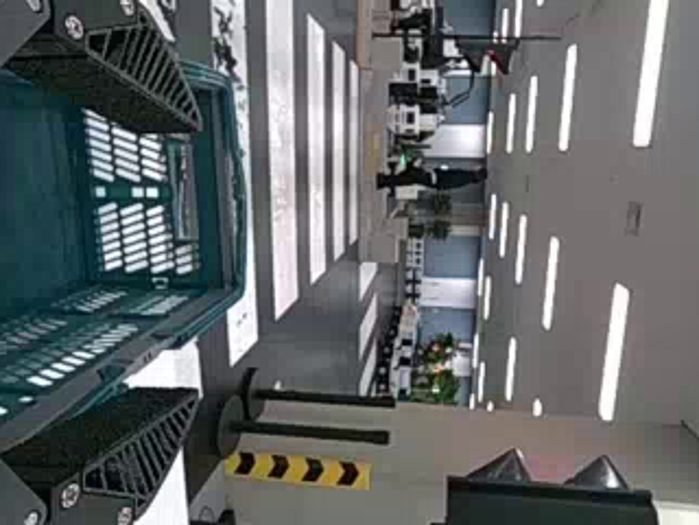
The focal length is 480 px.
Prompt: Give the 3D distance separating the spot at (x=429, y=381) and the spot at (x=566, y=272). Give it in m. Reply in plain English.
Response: Around 5.32 m.

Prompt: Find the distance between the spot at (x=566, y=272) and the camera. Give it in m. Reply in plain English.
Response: Roughly 5.50 m from the viewpoint.

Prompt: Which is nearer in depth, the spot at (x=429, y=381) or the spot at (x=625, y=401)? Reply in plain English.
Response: It's the spot at (x=625, y=401).

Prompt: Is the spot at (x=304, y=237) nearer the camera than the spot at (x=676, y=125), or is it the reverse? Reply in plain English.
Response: The spot at (x=676, y=125) sits closer.

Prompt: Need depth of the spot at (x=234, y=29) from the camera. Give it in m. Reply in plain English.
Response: The camera is 2.48 m from the spot at (x=234, y=29).

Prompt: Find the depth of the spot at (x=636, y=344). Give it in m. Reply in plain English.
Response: The camera is 3.57 m from the spot at (x=636, y=344).

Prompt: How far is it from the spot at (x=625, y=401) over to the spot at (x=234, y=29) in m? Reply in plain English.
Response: Around 3.86 m, point to point.

